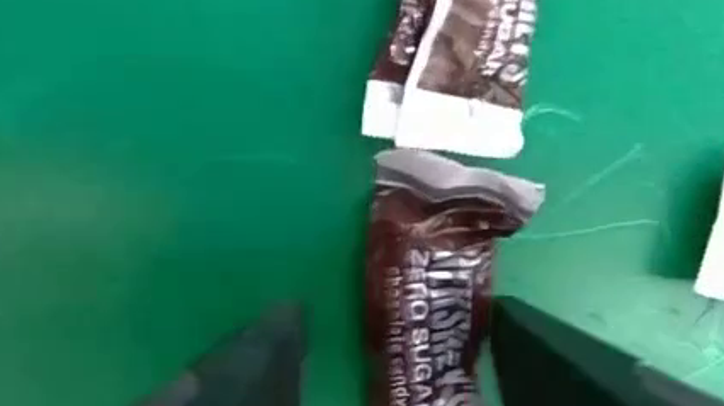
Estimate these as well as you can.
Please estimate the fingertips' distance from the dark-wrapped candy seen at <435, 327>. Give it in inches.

About 0.7 in.

